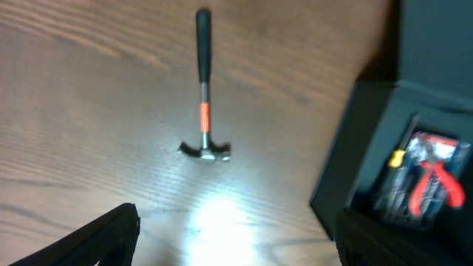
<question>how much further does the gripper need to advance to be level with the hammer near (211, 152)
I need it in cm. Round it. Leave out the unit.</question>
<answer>20</answer>
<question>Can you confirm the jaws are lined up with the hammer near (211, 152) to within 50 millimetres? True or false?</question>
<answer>false</answer>
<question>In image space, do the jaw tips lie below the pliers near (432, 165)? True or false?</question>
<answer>true</answer>
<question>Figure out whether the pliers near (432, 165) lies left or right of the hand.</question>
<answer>right</answer>
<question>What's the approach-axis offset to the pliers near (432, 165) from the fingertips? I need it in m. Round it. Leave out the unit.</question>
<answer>0.19</answer>
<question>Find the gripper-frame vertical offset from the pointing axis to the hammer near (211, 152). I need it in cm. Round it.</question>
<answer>9 down</answer>
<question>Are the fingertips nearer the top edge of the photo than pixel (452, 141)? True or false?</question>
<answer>false</answer>
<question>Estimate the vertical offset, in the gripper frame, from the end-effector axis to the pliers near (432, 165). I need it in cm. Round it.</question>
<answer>10 down</answer>
